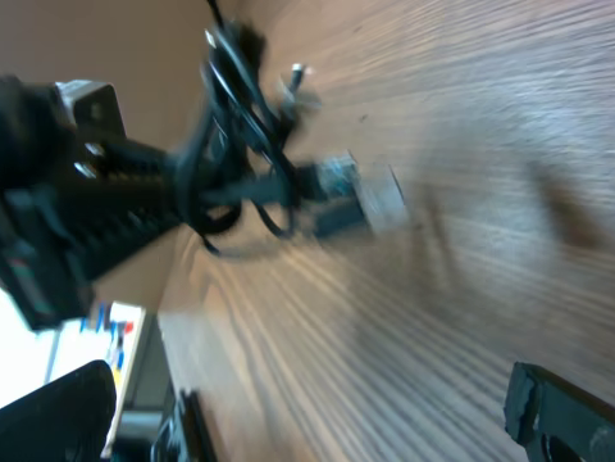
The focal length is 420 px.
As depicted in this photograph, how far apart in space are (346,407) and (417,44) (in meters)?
0.214

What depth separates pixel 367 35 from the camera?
0.302m

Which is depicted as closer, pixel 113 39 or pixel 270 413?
pixel 270 413

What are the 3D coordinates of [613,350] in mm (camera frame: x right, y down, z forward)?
(92, 36, 121)

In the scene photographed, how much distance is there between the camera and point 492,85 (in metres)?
0.185

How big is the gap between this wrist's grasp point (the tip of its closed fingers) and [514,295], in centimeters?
9.6

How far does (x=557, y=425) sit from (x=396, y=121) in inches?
7.75

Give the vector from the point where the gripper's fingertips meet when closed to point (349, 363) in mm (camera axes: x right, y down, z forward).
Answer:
(22, 41, 142)

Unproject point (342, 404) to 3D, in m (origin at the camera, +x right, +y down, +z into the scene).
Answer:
(0.020, 0.098, 0.234)

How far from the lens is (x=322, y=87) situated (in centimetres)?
35.3

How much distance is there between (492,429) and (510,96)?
134mm

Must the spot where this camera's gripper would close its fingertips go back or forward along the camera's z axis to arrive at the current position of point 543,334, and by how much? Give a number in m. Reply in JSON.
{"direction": "forward", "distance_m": 0.046}

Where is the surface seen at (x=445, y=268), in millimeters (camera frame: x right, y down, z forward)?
(63, 17, 188)

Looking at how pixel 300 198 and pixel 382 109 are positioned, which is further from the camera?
pixel 382 109

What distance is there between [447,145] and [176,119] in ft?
2.223

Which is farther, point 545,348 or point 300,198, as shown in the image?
point 300,198

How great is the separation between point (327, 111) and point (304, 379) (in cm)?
20.5

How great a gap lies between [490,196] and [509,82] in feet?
0.168

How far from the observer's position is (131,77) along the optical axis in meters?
0.739

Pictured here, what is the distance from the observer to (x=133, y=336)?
76.16 inches

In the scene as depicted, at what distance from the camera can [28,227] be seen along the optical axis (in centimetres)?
15.8

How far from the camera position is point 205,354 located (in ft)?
1.619

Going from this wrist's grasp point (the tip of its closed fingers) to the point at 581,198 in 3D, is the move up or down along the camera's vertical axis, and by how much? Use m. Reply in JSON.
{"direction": "up", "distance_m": 0.046}

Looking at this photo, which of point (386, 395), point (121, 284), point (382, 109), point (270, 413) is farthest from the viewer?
point (121, 284)

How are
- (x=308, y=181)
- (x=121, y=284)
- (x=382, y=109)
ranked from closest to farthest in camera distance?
(x=308, y=181) → (x=382, y=109) → (x=121, y=284)

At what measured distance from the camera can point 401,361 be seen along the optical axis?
200 mm

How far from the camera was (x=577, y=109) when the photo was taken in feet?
0.481
